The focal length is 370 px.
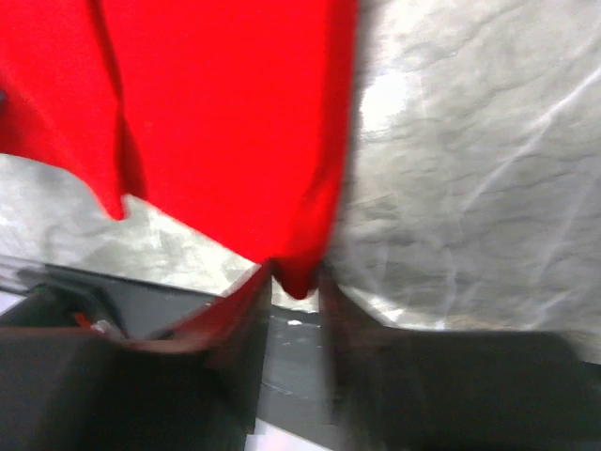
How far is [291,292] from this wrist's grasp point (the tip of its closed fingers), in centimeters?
1.5

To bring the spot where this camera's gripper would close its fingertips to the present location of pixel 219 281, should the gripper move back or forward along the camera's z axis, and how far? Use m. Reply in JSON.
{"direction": "forward", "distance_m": 0.052}

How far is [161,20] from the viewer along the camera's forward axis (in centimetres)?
11.7

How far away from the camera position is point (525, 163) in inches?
3.52

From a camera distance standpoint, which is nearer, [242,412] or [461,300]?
[242,412]

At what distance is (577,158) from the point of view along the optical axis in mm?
83

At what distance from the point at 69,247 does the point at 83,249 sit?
0.023 meters

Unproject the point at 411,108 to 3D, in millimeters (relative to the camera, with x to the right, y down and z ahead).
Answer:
(27, -30, 96)

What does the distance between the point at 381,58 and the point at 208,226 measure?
10.7 cm

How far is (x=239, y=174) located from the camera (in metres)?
0.139

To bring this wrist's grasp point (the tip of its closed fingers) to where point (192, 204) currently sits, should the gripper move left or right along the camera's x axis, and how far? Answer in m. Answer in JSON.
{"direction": "left", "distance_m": 0.046}

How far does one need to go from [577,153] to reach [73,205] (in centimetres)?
27.6

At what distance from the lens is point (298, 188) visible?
5.01 inches

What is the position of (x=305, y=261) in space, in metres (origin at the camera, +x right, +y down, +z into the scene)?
(-0.001, 0.015, 0.144)

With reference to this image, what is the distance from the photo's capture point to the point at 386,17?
8.7cm

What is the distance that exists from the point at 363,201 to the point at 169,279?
16.1 centimetres

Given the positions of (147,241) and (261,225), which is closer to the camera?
(261,225)

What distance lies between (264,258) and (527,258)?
99mm

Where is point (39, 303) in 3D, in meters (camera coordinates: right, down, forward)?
(-0.256, 0.076, 0.349)

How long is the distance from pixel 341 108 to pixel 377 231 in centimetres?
4.4

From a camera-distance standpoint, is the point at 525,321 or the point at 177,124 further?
the point at 177,124

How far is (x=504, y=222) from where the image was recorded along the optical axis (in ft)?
0.329

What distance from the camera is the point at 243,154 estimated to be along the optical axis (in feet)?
0.432

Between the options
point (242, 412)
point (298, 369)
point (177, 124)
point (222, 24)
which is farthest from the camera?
point (298, 369)

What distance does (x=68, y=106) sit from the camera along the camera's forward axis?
0.170m

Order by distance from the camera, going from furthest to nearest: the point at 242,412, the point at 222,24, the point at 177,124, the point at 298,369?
1. the point at 298,369
2. the point at 177,124
3. the point at 222,24
4. the point at 242,412

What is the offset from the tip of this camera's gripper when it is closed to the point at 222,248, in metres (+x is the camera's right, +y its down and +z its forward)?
(-0.037, -0.006, 0.033)
